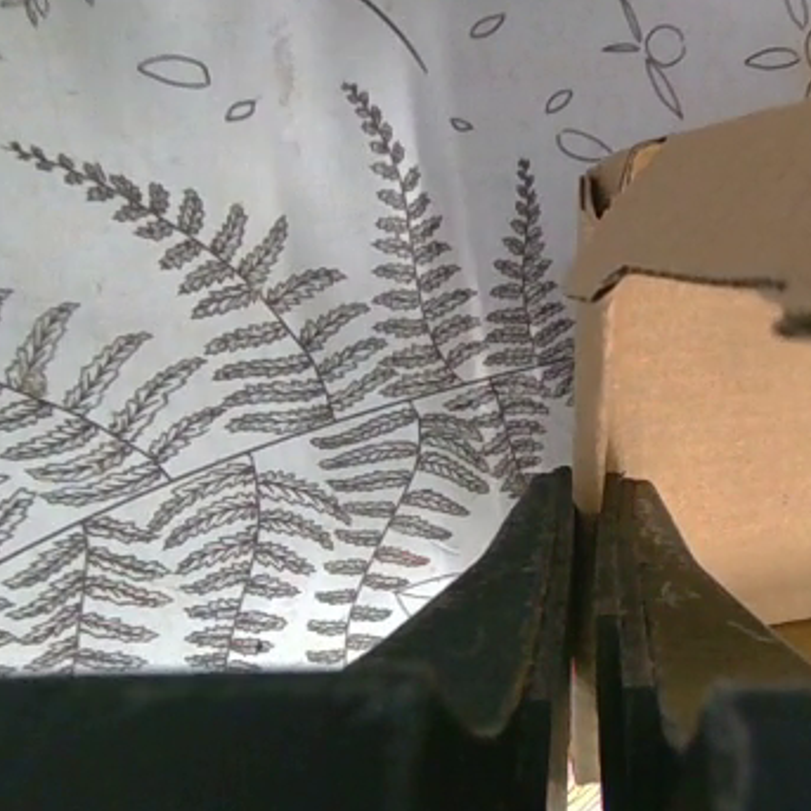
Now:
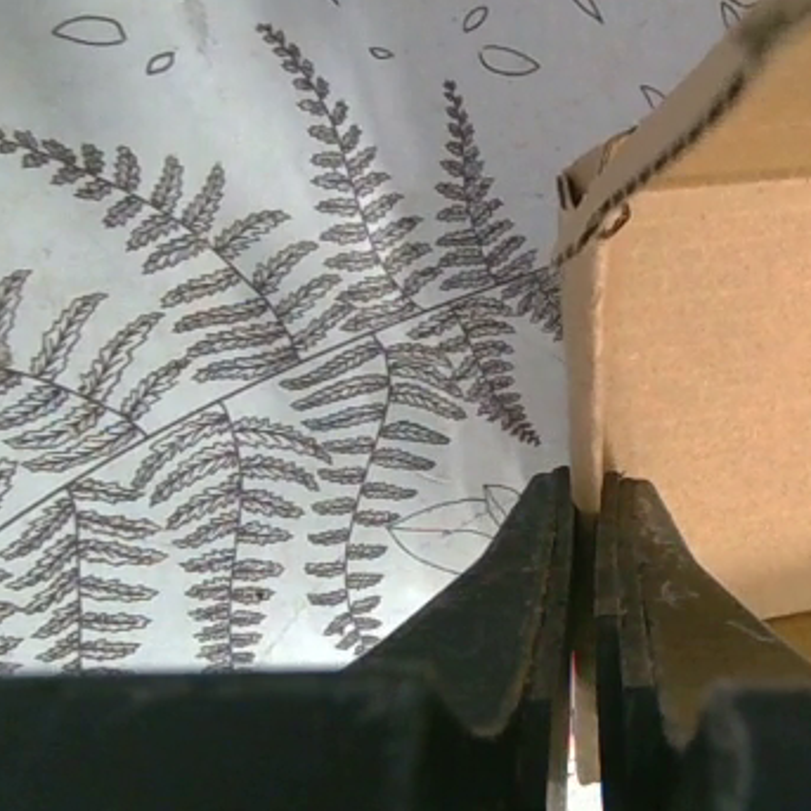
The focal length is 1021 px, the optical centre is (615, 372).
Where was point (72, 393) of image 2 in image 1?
[102, 430]
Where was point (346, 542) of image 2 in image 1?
[352, 603]
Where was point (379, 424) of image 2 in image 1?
[403, 490]
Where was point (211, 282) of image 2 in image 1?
[258, 334]
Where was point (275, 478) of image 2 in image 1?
[291, 534]
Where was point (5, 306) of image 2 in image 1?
[48, 336]
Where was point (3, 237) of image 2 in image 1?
[56, 268]
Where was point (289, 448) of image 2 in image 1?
[310, 505]
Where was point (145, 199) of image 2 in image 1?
[204, 245]
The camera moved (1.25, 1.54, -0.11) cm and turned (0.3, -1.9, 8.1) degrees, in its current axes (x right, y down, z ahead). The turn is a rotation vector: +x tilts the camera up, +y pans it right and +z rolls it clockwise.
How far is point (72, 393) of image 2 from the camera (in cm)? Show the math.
Match in image 1: (102, 430)
Lens distortion: small
Corrected for the turn = (102, 430) rotated by (-0.3, 1.9, -8.1) degrees = (157, 503)
Disparity in y = 503 - 393 = 110 px
Pixels from centre = 503 - 372 = 131 px
Depth = (focal length * move down - pixels from centre * move ahead) / disparity = (1021 * 1.54 - 131 * (-0.11)) / 110 = (1572.34 - (-14.41)) / 110 = 1586.75 / 110 = 14.4 cm
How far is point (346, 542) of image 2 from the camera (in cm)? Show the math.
Match in image 1: (352, 603)
Lens distortion: small
Corrected for the turn = (352, 603) rotated by (-0.3, 1.9, -8.1) degrees = (423, 639)
Disparity in y = 639 - 542 = 97 px
Pixels from centre = 639 - 372 = 267 px
Depth = (focal length * move down - pixels from centre * move ahead) / disparity = (1021 * 1.54 - 267 * (-0.11)) / 97 = (1572.34 - (-29.37)) / 97 = 1601.71 / 97 = 16.5 cm
